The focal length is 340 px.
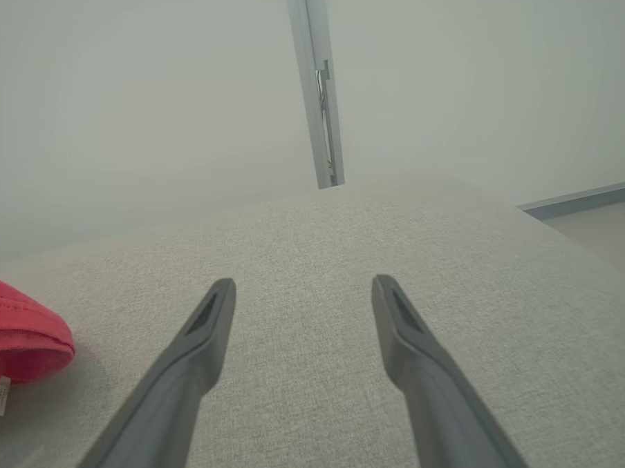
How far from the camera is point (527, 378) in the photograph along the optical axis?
0.20 metres

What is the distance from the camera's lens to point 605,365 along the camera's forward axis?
202mm

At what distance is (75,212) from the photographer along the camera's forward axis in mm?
746

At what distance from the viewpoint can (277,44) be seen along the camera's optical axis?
2.208ft

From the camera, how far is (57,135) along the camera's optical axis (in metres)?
0.67

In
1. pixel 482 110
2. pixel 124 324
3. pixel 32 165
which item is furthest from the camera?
pixel 482 110

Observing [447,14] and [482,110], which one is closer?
[447,14]

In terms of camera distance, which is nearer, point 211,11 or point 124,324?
point 124,324

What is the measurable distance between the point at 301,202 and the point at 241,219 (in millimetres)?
85

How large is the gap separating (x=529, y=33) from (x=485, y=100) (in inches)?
5.90

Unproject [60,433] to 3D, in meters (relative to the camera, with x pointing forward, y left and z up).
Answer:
(0.194, 0.157, -0.124)

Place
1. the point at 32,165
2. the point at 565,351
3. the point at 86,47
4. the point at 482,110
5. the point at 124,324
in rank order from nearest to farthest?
the point at 565,351, the point at 124,324, the point at 86,47, the point at 32,165, the point at 482,110

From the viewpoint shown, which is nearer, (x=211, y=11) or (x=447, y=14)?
(x=211, y=11)

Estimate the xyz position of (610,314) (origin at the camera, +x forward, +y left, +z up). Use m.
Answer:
(0.236, -0.207, -0.056)

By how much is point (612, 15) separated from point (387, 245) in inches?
34.34

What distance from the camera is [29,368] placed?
0.726 feet

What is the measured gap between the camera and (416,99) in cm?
77.0

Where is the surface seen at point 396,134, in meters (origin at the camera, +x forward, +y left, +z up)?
(0.797, -0.188, 0.226)

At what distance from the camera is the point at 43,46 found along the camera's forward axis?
0.60 m

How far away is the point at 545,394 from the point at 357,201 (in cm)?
29.5

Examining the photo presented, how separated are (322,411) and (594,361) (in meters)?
0.17

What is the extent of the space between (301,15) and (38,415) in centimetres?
71.4

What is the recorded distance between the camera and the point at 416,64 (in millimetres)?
736
